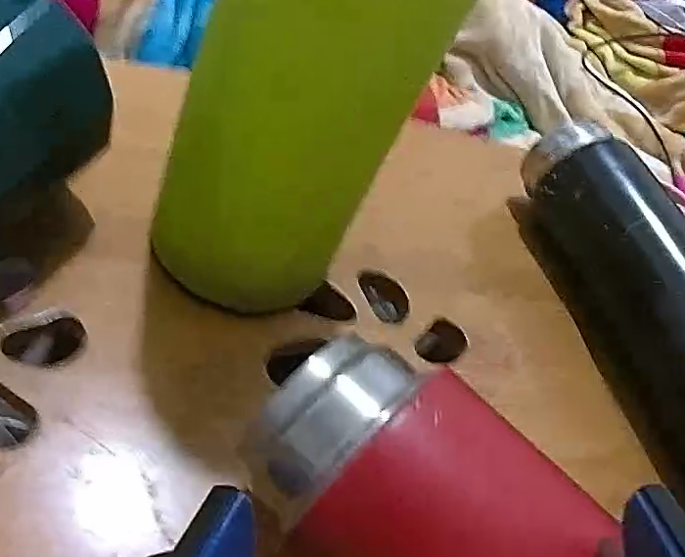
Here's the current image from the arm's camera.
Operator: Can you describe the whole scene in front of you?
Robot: Several bottle- or cup-like containers are on a wooden surface with dark cut-out holes in it, some lying on their sides. Behind the surface are rumpled, colourful blankets or cloths. The tips of my gripper show at the bottom of the view.
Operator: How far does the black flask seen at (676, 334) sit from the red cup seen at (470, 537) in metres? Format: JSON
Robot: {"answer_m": 0.159}
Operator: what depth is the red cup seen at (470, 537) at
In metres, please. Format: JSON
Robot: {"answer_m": 0.110}
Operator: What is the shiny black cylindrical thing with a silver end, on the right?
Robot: It looks like a metal flask or water bottle lying on its side.
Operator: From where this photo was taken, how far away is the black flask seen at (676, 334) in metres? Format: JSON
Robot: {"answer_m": 0.219}
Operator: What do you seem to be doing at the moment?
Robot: I seem to be reaching for one of the bottles or cups on the table, perhaps to pick it up.
